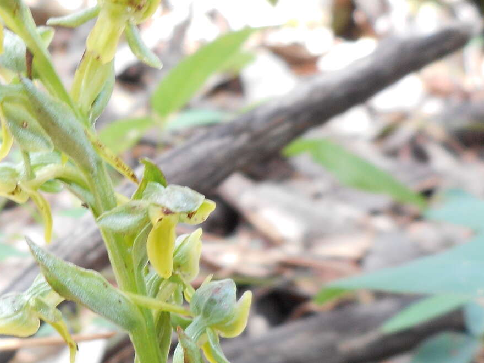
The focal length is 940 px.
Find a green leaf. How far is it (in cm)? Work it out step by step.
Pixel: (355, 170)
Opposite edges: (289, 143), (427, 203)
Size in pixels = sqrt((427 - 289)**2 + (203 - 143)**2) = 150 px
Real size ~ 4.6 cm
Distance from the camera = focal length * real size / size in pixels = 940 * 4.6 / 150 = 28.8 cm
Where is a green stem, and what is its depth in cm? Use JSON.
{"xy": [137, 290], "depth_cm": 13.4}
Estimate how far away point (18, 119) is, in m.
0.134
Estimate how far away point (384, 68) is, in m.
0.298
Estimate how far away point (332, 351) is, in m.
0.274
